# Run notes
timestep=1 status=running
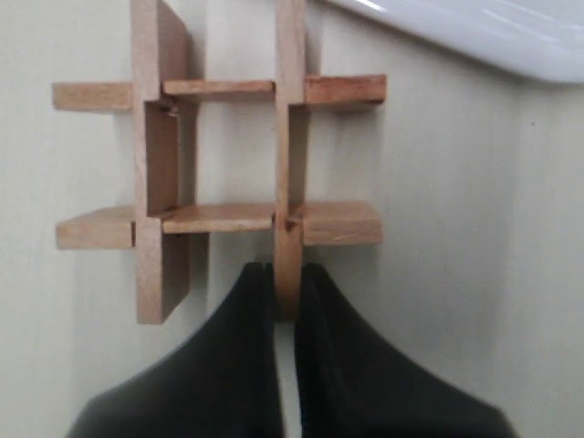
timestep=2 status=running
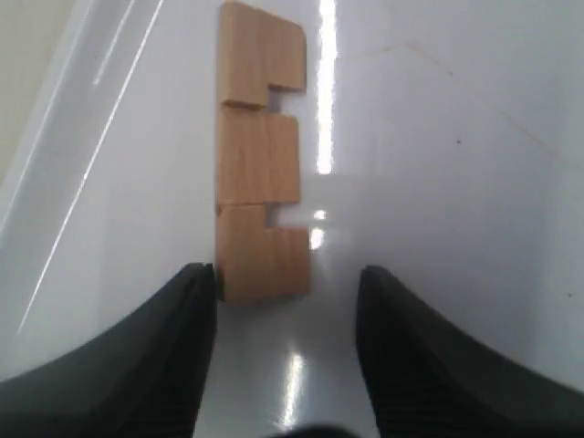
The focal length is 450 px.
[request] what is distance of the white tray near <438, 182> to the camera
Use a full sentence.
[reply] The distance from the camera to the white tray near <438, 182> comes out to 4.8 inches.
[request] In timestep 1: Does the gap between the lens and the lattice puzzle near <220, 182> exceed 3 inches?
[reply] Yes.
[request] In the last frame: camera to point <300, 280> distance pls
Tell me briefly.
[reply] The camera is separated from point <300, 280> by 4.9 inches.
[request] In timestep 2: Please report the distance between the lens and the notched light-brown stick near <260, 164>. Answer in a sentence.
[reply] The notched light-brown stick near <260, 164> appears at a camera distance of 5.0 inches.
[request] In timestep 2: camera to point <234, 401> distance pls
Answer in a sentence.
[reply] The estimated depth of point <234, 401> from the camera is 5.2 inches.
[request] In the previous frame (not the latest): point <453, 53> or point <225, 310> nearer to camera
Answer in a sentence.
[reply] Of point <453, 53> and point <225, 310>, the camera is closer to point <225, 310>.
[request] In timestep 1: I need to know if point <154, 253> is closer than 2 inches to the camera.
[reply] No.
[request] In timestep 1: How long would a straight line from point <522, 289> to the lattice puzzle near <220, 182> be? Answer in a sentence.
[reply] The Euclidean distance from point <522, 289> to the lattice puzzle near <220, 182> measures 3.4 inches.
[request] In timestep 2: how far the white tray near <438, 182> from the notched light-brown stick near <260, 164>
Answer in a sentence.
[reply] The straight-line distance between the white tray near <438, 182> and the notched light-brown stick near <260, 164> is 1.9 inches.
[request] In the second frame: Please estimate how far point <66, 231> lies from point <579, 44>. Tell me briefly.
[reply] As the crow flies, point <66, 231> to point <579, 44> is 6.0 inches.
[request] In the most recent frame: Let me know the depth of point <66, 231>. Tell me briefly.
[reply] Measured from the camera, point <66, 231> is 5.5 inches away.
